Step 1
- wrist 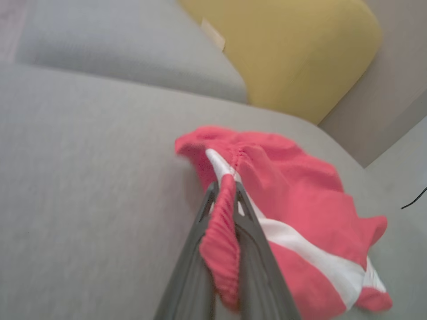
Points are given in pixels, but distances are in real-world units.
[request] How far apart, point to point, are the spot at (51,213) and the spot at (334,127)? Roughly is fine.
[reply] about 892 mm
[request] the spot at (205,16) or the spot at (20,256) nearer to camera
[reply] the spot at (20,256)
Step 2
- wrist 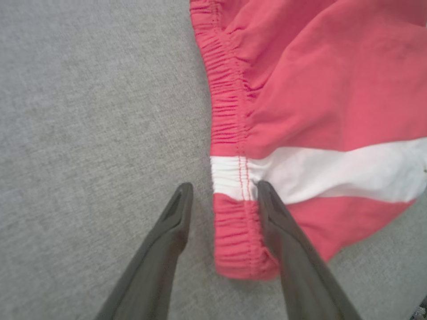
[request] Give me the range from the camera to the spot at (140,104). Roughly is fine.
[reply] about 121 mm
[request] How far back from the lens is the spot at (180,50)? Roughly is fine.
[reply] about 145 mm
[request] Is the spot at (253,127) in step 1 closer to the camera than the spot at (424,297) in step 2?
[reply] no
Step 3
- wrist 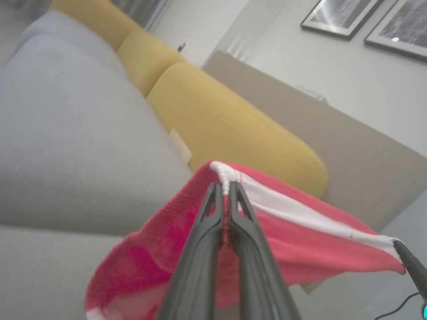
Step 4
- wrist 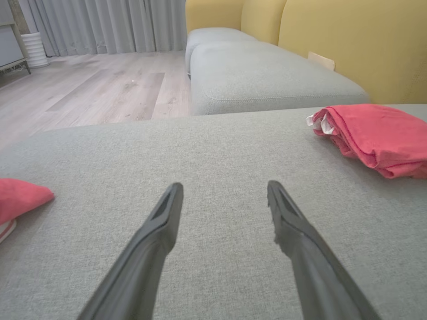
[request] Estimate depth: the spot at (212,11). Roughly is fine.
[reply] about 2475 mm
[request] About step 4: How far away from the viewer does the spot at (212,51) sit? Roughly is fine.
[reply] about 1112 mm
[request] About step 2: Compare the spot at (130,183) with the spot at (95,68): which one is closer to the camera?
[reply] the spot at (130,183)
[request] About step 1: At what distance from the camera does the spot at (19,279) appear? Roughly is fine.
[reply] about 113 mm
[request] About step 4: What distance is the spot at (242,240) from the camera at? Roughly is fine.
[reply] about 189 mm
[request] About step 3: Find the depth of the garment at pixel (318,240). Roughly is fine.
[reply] about 132 mm
